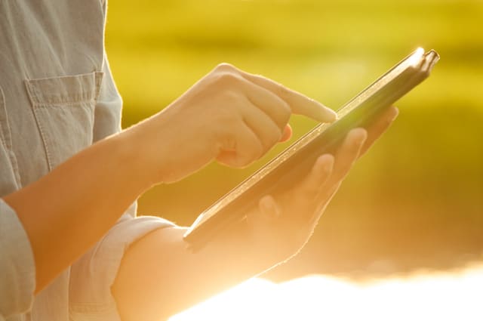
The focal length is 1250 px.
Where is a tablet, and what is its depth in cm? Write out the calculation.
Position in the image: (311, 148)
Endpoints: (186, 241), (435, 53)
Apparent size = sqrt((435 - 186)^2 + (241 - 53)^2) = 312 px
True size ≈ 24.5 cm
Depth = focal length * true size / apparent size = 1250 * 24.5 / 312 = 98.2 cm
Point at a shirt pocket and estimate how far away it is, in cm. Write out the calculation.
Position in the image: (64, 112)
Endpoints: (57, 165), (69, 75)
Apparent size = sqrt((69 - 57)^2 + (165 - 75)^2) = 91 px
True size ≈ 7.8 cm
Depth = focal length * true size / apparent size = 1250 * 7.8 / 91 = 107.1 cm
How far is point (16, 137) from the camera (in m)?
1.033
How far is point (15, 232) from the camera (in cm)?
92.6
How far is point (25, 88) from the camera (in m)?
1.051
